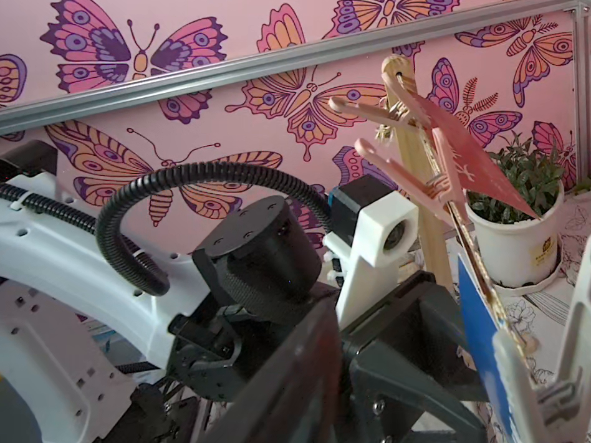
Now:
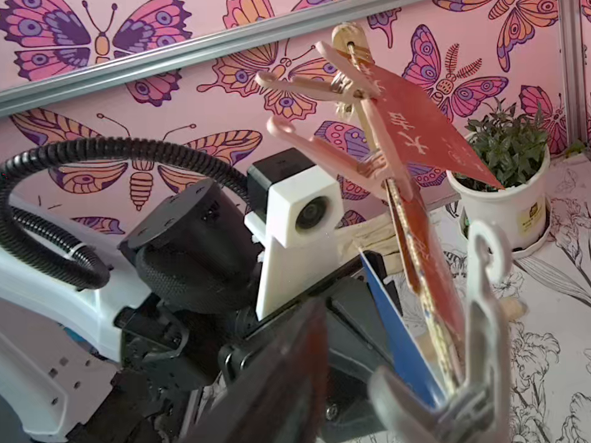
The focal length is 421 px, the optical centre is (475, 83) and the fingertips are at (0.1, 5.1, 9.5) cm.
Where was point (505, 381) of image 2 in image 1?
out of view
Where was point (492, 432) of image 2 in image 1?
[574, 423]
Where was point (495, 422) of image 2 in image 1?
[579, 415]
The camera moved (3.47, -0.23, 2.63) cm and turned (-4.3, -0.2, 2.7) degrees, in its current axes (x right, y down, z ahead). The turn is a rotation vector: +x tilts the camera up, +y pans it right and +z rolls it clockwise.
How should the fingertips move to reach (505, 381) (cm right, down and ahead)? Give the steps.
Match in image 1: out of view, so can't triangulate
Estimated depth ≈ 10.7 cm
Right of the camera ≈ 0.8 cm
Down from the camera ≈ 7.1 cm
From the fingertips = (right, down, depth) - fingertips = (0.8, 7.1, 10.7) - (0.1, 5.1, 9.5) = (0.7, 2.0, 1.2) cm
If I closed now, would that point be between the fingertips? no
